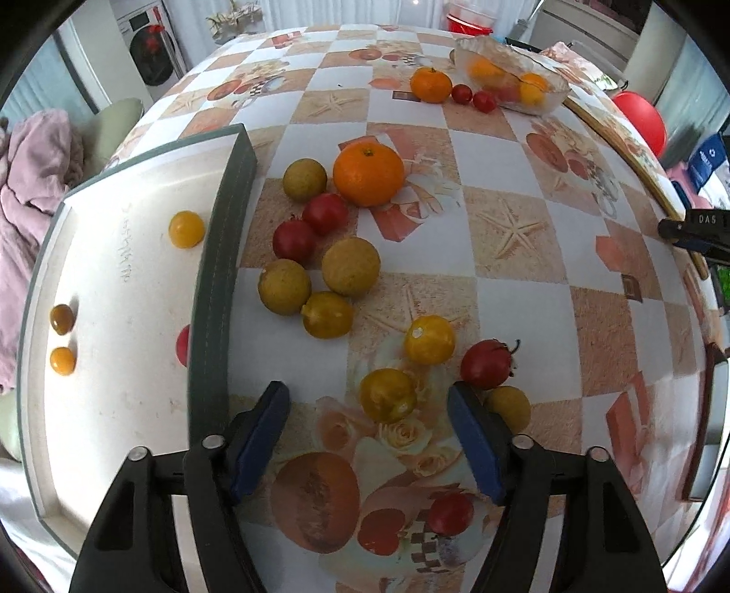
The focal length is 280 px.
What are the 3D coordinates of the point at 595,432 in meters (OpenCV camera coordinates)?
(0.130, 0.069, 0.110)

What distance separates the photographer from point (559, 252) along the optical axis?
14.5cm

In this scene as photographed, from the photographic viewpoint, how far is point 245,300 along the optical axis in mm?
136

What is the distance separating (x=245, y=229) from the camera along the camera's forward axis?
15.0 cm

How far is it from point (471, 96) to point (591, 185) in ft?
0.44

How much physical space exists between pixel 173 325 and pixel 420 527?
0.529ft

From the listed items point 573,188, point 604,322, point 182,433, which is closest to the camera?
point 182,433

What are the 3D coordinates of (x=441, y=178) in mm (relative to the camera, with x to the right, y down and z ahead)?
(48, -86, 163)

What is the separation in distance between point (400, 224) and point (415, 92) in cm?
15.0

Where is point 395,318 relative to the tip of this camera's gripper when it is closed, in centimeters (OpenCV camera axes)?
(1.3, -3.1, 0.3)

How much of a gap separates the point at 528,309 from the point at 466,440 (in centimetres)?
8.3

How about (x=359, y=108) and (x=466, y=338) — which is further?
(x=359, y=108)

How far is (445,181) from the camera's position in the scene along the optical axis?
161mm

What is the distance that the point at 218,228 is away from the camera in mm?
117

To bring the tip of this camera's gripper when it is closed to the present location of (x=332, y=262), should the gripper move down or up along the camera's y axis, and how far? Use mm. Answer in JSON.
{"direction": "up", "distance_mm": 56}

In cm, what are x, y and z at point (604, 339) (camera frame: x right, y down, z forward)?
(14.5, 1.7, 12.7)

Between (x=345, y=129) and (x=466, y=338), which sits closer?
(x=466, y=338)

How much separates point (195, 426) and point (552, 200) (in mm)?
245

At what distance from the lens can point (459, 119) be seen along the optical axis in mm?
187

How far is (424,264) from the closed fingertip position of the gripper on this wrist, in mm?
67

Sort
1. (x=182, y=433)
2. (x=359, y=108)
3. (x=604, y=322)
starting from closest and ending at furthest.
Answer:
(x=182, y=433)
(x=604, y=322)
(x=359, y=108)

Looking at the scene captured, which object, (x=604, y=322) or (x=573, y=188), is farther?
(x=573, y=188)

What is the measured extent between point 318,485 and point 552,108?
1.160ft

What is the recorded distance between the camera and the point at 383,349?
5.06 inches

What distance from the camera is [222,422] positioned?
0.11m

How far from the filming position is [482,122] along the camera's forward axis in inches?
7.38

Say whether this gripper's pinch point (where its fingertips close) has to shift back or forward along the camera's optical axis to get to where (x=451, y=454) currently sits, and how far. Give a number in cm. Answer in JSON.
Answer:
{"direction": "back", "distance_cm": 1.8}
